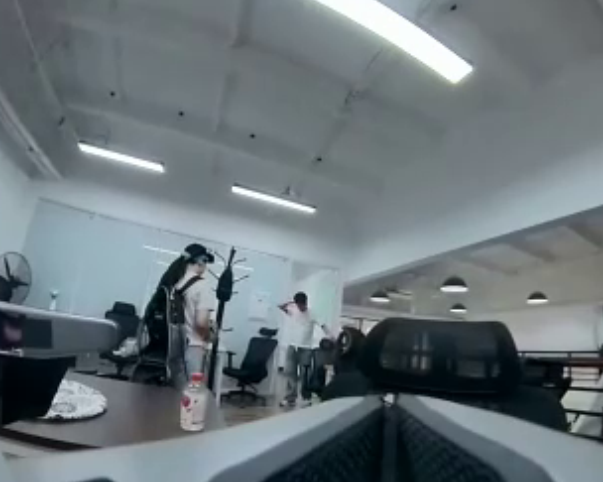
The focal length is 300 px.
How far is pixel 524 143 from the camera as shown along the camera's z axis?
2.253m

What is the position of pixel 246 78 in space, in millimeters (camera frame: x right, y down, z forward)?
(-707, -1891, 3416)

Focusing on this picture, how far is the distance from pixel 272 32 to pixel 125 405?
3.160 meters

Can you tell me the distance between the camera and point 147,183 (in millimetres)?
5152

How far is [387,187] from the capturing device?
4.701m

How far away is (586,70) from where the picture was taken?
1655mm

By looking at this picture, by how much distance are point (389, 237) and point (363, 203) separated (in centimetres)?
126.4

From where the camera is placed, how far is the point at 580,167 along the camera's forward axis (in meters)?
1.671

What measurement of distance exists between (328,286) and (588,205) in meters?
4.509

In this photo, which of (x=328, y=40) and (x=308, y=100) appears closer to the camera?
(x=328, y=40)

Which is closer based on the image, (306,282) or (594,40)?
(594,40)

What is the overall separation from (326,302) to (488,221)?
3557 mm

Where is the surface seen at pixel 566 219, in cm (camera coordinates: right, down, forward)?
(206.3, -20.0, 177.6)

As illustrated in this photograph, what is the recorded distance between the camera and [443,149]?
11.452 ft

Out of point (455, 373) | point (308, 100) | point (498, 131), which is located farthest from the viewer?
point (308, 100)

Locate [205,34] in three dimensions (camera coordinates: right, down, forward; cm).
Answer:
(-110.4, -212.2, 290.0)

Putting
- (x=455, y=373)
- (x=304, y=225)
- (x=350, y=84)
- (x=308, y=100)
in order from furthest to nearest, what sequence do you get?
(x=304, y=225) > (x=308, y=100) > (x=350, y=84) > (x=455, y=373)

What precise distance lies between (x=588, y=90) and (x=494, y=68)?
36.24 inches

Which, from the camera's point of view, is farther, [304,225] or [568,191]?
[304,225]

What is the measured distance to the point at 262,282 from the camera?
521.1cm

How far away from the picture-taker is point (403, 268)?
3.908 meters

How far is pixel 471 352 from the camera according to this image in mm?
532

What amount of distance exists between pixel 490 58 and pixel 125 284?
18.778 feet
